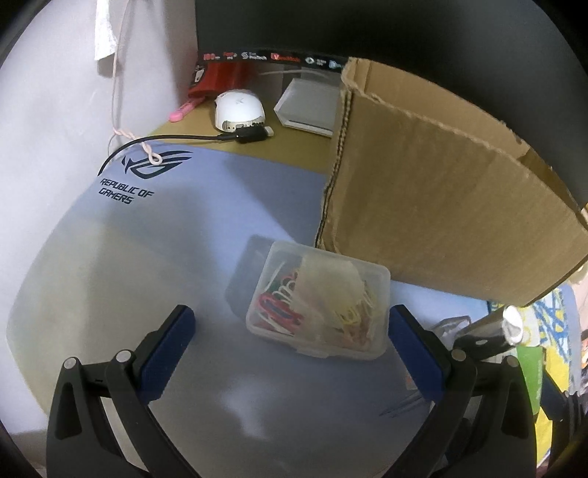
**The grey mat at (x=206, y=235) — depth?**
about 6 inches

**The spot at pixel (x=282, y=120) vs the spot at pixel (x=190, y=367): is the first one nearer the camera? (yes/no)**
no

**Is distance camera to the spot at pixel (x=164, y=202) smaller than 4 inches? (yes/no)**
no

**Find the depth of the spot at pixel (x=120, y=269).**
about 5 inches

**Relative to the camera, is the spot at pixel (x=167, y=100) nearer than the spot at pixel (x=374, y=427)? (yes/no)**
no

